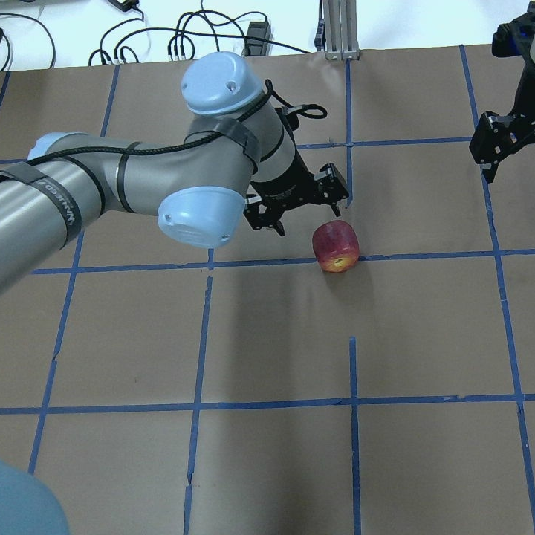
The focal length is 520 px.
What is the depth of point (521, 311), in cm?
83.1
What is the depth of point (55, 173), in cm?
46.6
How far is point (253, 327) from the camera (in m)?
0.84
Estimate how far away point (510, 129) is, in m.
0.59
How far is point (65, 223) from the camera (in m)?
0.46
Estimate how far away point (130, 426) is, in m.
0.79
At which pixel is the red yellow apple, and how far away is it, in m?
(335, 243), 0.827 m
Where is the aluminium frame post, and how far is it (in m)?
(340, 16), 0.973 m
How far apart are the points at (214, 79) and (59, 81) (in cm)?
77.7
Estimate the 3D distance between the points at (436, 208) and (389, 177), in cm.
10.4
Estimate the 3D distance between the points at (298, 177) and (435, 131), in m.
0.43
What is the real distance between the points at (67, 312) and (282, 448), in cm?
43.4
